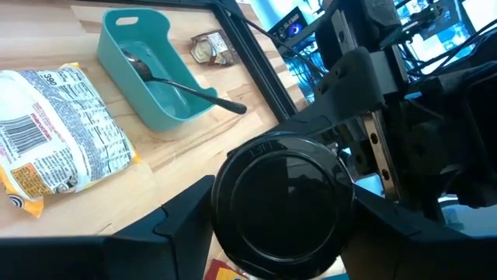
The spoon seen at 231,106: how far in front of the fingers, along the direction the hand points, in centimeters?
24.5 centimetres
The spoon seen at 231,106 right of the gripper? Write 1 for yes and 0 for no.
0
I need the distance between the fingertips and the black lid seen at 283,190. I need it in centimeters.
3.2 centimetres
